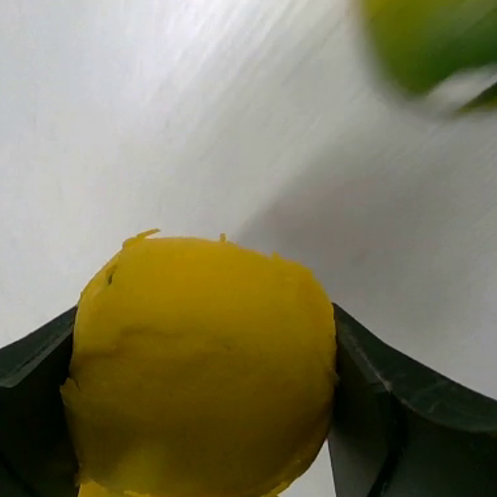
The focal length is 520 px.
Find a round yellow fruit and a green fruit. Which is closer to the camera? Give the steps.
Round yellow fruit: at (199, 396), depth ~ 10.1 cm
Green fruit: at (489, 12), depth ~ 14.9 cm
Compare the depths: 10.1 < 14.9
Closer to the camera: round yellow fruit
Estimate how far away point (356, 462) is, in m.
0.104
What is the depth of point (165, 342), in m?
0.102
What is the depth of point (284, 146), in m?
0.230
